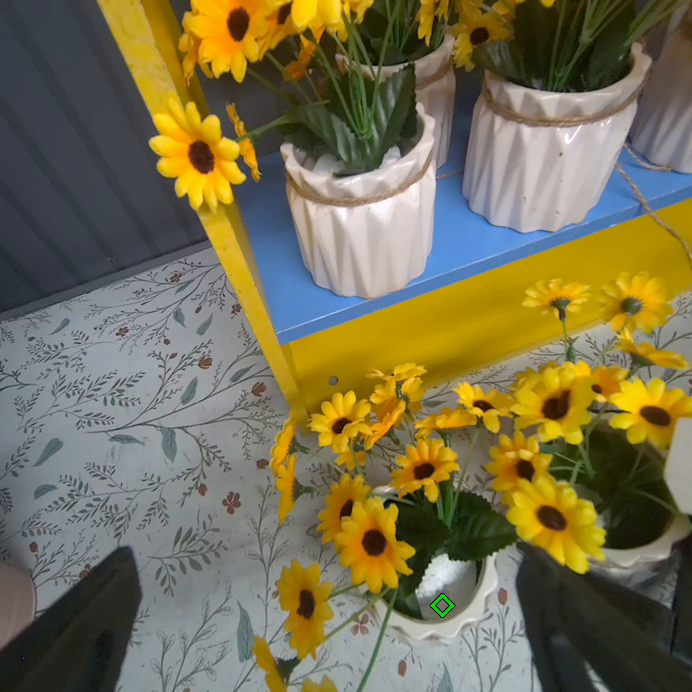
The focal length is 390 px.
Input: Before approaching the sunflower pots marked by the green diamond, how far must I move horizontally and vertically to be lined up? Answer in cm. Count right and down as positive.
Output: (6.7, 13.7)
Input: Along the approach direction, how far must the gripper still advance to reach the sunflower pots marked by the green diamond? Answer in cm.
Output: 7.3
